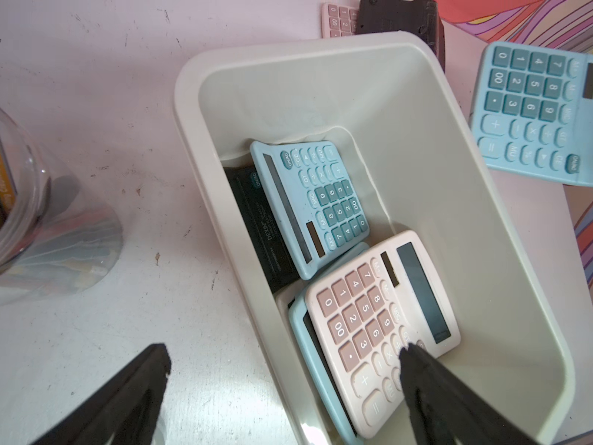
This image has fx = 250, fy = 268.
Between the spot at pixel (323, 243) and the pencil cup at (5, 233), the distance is 7.8 in.
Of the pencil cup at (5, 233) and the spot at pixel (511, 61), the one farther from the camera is the spot at pixel (511, 61).
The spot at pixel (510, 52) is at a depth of 10.5 in.
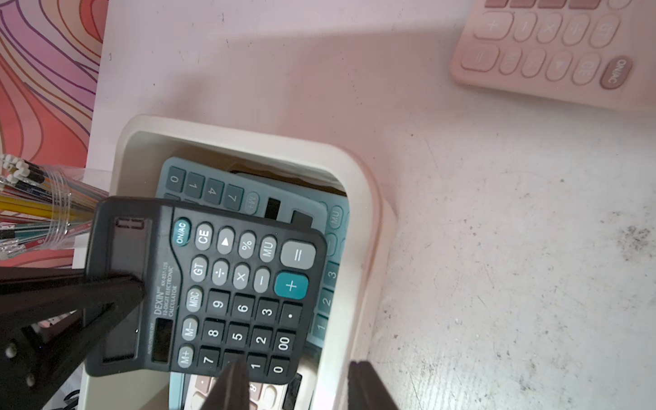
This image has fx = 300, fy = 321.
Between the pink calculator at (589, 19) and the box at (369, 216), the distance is 7.6 in.
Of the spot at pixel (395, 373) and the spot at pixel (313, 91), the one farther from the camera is the spot at pixel (313, 91).
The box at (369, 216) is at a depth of 5.4 in.
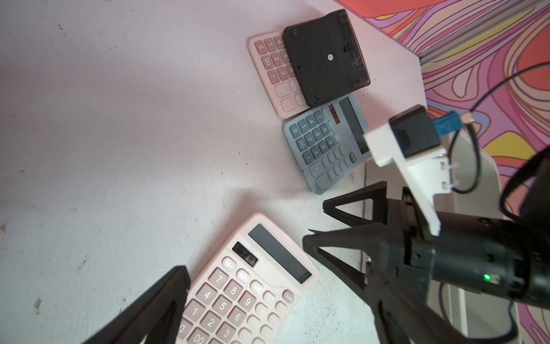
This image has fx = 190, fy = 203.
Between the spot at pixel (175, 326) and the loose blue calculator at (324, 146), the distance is 10.8 in.
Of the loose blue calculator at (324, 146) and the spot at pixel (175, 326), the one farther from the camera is the loose blue calculator at (324, 146).
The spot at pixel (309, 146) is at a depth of 11.8 in.
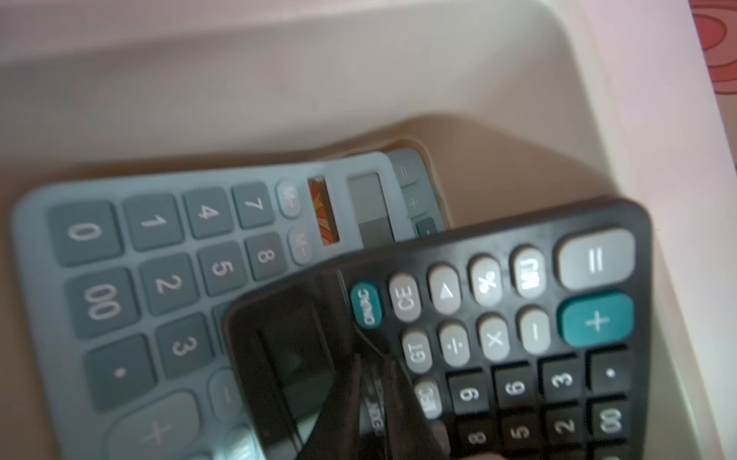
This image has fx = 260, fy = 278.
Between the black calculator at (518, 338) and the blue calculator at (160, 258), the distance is 5.2 in.
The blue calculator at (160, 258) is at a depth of 3.6 in.
